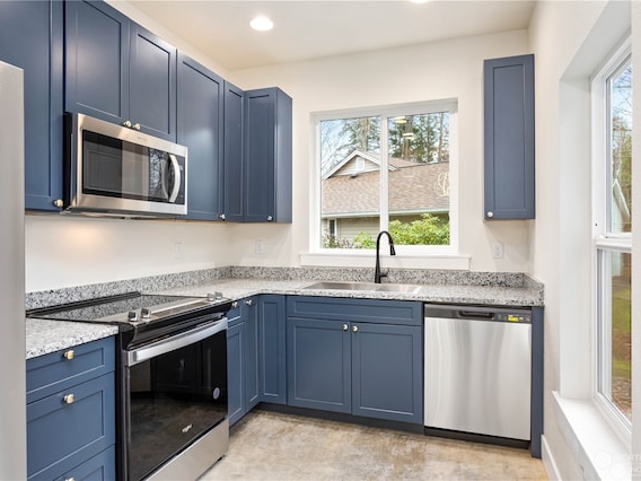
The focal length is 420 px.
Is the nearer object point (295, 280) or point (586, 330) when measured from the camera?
point (586, 330)

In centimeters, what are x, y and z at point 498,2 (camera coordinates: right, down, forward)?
(111, -149, 266)

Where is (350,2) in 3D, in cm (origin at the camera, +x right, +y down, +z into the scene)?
(19, -149, 266)

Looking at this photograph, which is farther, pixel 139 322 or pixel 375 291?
pixel 375 291

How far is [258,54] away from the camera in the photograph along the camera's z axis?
3.43m

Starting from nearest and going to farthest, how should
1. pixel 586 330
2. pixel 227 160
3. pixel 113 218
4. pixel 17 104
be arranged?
pixel 17 104 → pixel 586 330 → pixel 113 218 → pixel 227 160

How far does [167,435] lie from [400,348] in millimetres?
1433

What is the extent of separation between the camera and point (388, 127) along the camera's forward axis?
3481 mm

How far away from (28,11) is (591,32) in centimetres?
212

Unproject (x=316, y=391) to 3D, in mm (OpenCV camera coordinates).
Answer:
(-27, 1022, 2879)

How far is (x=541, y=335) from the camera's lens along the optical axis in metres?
2.41

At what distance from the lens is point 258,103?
10.9 feet

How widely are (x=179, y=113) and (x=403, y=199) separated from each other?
1796 millimetres

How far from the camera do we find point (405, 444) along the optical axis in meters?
2.59

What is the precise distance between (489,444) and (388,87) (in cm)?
261

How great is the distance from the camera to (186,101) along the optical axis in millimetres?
2656

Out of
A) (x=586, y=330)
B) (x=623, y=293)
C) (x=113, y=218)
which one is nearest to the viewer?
(x=623, y=293)

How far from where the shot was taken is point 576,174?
6.34 ft

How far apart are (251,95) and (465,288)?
7.13 ft

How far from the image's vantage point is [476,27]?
299 cm

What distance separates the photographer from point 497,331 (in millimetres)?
2495

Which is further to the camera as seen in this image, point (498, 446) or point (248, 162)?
point (248, 162)

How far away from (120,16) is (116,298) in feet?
4.88
